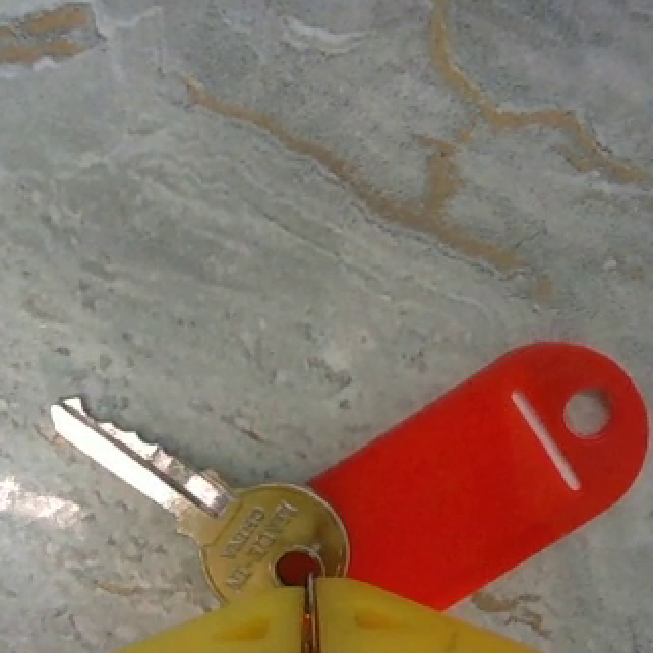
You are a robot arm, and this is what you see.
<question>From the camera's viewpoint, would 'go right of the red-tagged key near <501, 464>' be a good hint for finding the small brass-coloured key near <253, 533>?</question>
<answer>no</answer>
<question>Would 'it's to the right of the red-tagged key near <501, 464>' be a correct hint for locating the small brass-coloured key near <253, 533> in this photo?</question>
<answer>no</answer>
